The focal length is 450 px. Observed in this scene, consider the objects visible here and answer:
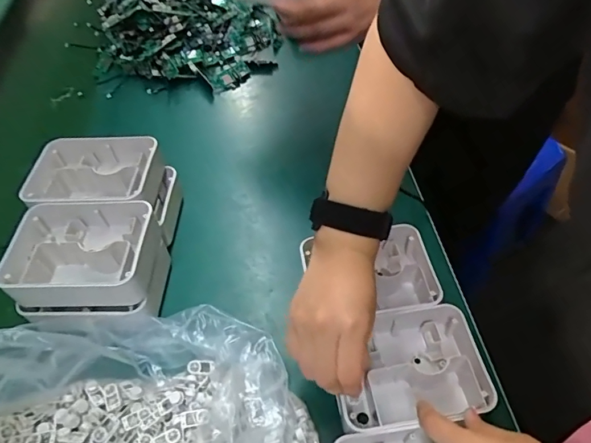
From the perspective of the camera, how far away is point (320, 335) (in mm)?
324

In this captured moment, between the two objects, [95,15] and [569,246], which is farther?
[95,15]

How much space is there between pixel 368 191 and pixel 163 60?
1.628 feet

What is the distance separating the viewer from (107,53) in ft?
2.391

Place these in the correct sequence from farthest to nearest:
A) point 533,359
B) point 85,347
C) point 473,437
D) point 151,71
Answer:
point 151,71
point 85,347
point 533,359
point 473,437

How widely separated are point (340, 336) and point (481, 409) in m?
0.145

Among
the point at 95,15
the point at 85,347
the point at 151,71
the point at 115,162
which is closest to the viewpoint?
the point at 85,347

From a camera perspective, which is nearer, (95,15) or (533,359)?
(533,359)

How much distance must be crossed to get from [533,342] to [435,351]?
0.089 m

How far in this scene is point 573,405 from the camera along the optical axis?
319mm

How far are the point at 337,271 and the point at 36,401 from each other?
27.4 cm

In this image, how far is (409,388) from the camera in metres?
0.405

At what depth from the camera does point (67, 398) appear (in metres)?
0.376

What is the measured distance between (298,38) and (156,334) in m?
0.344

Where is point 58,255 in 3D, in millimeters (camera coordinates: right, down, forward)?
(-229, 33, 433)

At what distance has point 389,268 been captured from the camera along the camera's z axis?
47.5 centimetres

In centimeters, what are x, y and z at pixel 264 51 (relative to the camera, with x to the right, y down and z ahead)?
(-5.2, -28.7, 75.7)

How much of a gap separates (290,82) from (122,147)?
314 millimetres

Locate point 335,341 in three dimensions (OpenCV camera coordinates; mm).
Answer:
(28, 85, 319)

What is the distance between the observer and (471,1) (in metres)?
0.243

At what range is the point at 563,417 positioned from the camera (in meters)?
0.324

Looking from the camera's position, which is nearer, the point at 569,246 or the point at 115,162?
the point at 569,246

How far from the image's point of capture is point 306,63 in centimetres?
72.3
